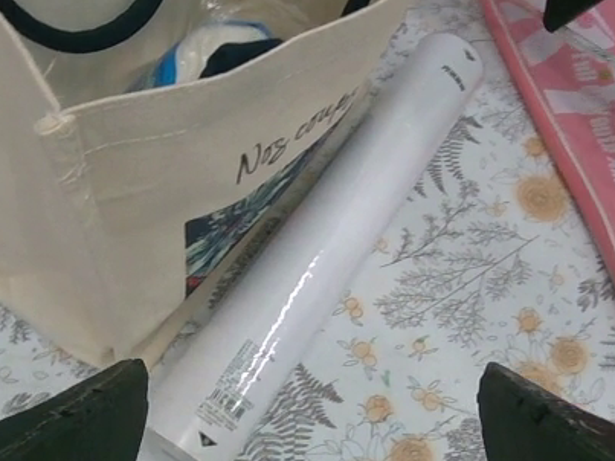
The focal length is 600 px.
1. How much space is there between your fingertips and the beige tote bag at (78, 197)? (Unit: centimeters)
~12.4 centimeters
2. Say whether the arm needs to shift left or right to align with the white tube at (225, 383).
left
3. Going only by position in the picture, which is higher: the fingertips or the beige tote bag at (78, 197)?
the beige tote bag at (78, 197)
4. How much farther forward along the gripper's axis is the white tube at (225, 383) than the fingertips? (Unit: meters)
~0.106 meters
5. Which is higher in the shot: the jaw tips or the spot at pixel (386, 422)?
the jaw tips
